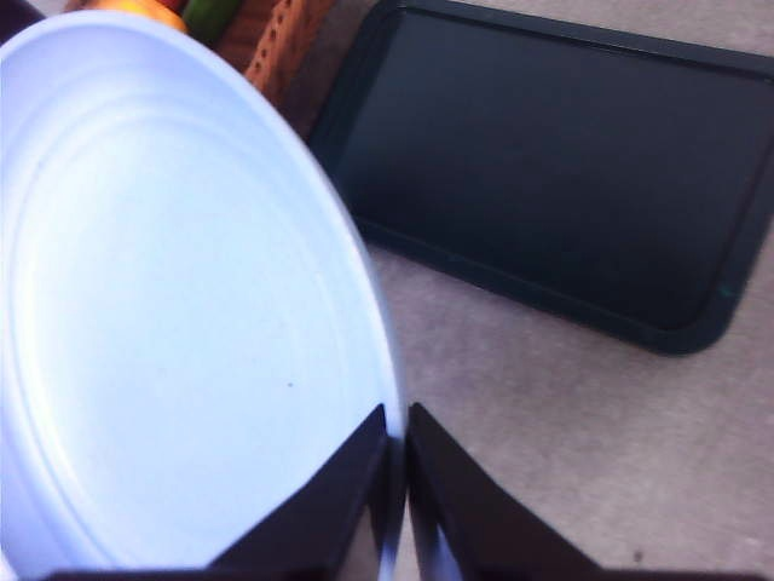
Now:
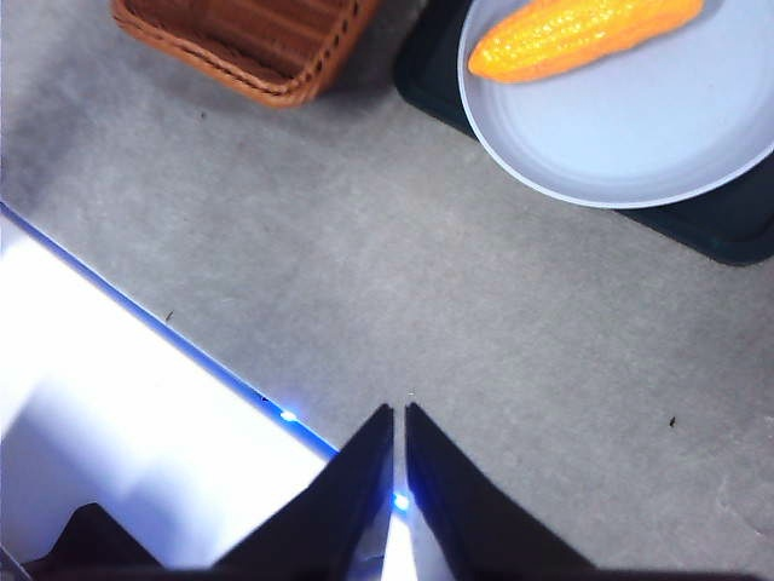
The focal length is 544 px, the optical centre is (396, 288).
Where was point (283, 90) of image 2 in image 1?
hidden
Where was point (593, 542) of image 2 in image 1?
out of view
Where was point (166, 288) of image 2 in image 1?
hidden
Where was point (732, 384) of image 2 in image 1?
[699, 500]
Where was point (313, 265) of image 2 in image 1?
hidden
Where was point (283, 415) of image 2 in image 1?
out of view
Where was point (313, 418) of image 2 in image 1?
out of view
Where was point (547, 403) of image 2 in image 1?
hidden
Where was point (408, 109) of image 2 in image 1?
hidden
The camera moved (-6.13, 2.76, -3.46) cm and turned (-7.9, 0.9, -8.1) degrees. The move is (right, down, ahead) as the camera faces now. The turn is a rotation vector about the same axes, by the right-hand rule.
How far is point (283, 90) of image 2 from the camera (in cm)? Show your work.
Same point in image 1: hidden, so can't triangulate
Estimated depth ≈ 33.7 cm
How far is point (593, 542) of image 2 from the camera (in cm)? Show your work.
Same point in image 1: out of view, so can't triangulate
Estimated depth ≈ 30.9 cm
